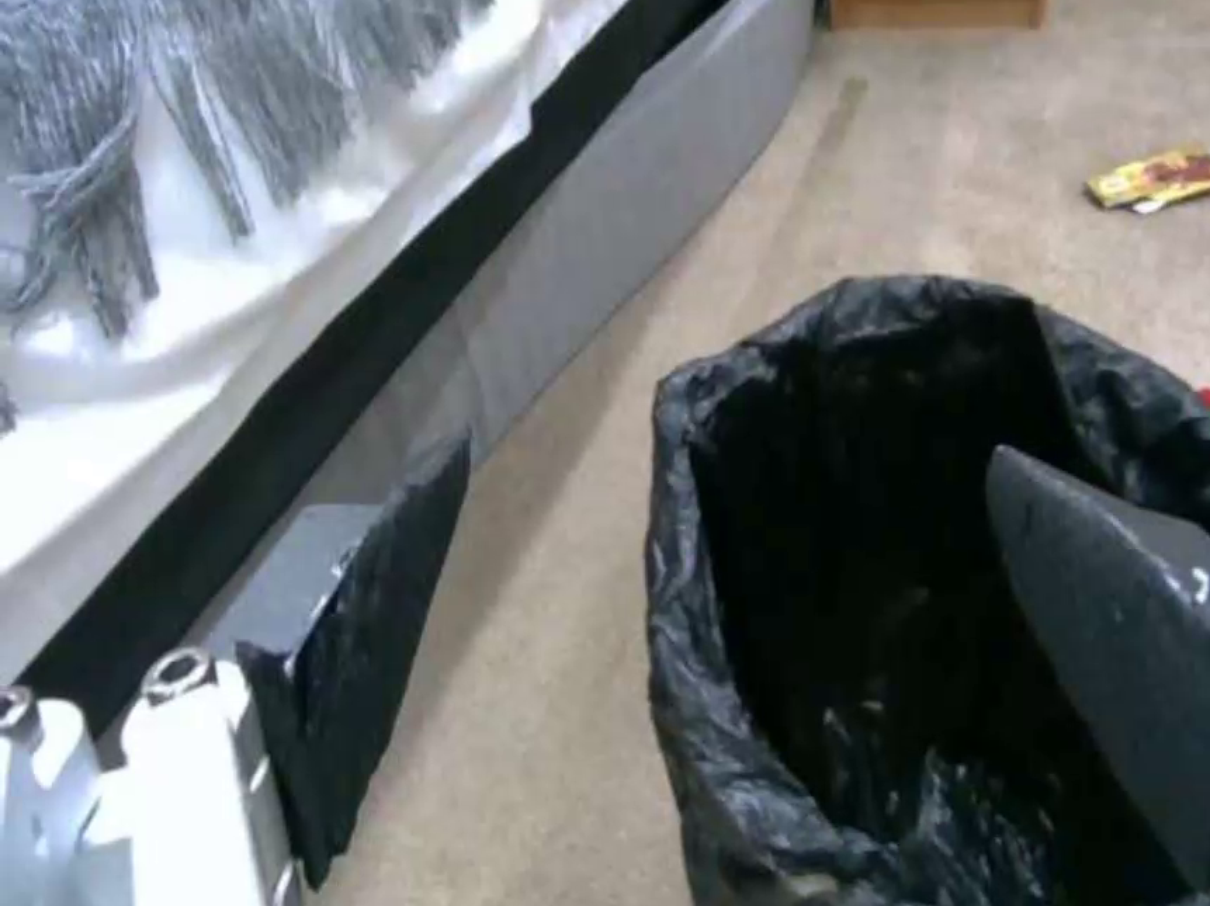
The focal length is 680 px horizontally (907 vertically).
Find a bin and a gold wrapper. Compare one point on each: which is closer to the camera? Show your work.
Bin: pixel (872, 554), depth ≈ 42.4 cm
Gold wrapper: pixel (1164, 177), depth ≈ 88.5 cm
Compare the depths: 42.4 < 88.5
Closer: bin
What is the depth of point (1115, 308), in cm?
77.4
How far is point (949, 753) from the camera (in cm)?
45.7
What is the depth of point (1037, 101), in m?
1.09
